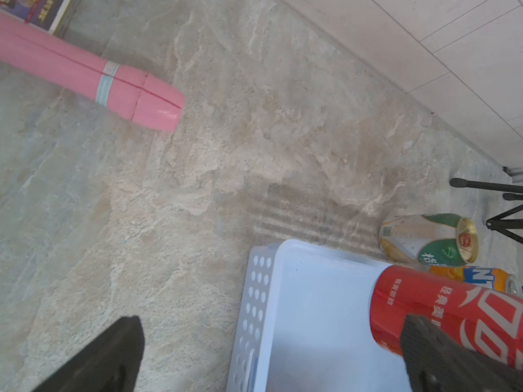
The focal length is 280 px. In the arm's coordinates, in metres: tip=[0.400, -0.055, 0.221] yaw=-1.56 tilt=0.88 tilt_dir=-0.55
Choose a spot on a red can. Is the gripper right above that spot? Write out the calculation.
Red can: at (501, 325)
Going straight down, the gripper lands at: (156, 270)
Gap right in the image ≈ 0.151 m
Gap up in the image ≈ -0.020 m
Image right, in the arm's axes = (cos(yaw), sin(yaw)) = (cos(-1.56), sin(-1.56)) = (0.011, -1.000)
Image up, in the arm's axes = (-sin(yaw), cos(yaw)) = (1.000, 0.011)
Move = gap right · image right + gap up · image up = 0.151 · (0.011, -1.000) + (-0.020) · (1.000, 0.011) = (-0.018, -0.151) m
Goal = tip + move = (0.400, -0.055) + (-0.018, -0.151) = (0.382, -0.206) m
Length of the move = √((-0.018)² + (-0.151)²) = 0.152 m
Lined up (within 0.02 m)? 0.152 ≥ 0.02, so no
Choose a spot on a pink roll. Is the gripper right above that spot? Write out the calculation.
Pink roll: at (83, 67)
Going straight down, the gripper lands at: (156, 270)
Gap right in the image ≈ -0.076 m
Gap up in the image ≈ 0.154 m
Image right, in the arm's axes = (cos(yaw), sin(yaw)) = (cos(-1.56), sin(-1.56)) = (0.011, -1.000)
Image up, in the arm's axes = (-sin(yaw), cos(yaw)) = (1.000, 0.011)
Move = gap right · image right + gap up · image up = -0.076 · (0.011, -1.000) + 0.154 · (1.000, 0.011) = (0.153, 0.078) m
Goal = tip + move = (0.400, -0.055) + (0.153, 0.078) = (0.553, 0.023) m
Length of the move = √(0.153² + 0.078²) = 0.172 m
Lined up (within 0.02 m)? 0.172 ≥ 0.02, so no
